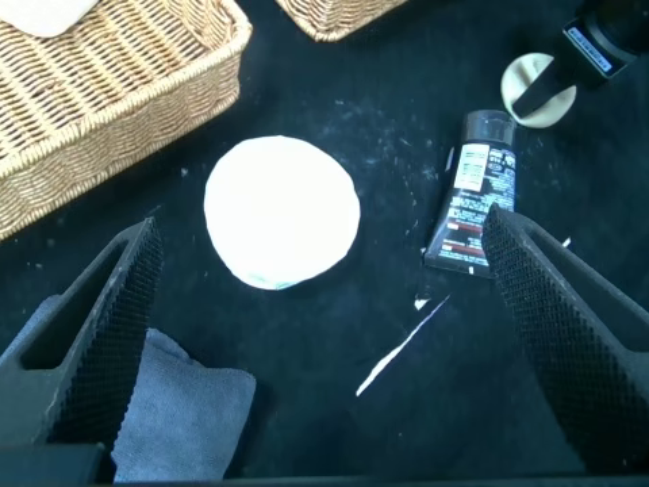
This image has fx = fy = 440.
the point at (x=595, y=236) z distance from camera (cm): 40.1
the point at (x=540, y=173) depth from viewpoint (cm): 41.0
the point at (x=507, y=176)/the point at (x=126, y=359) closer to camera: point at (x=126, y=359)
farther of the point at (x=579, y=107) and the point at (x=276, y=20): point at (x=579, y=107)
the point at (x=79, y=115) depth (cm): 30.1
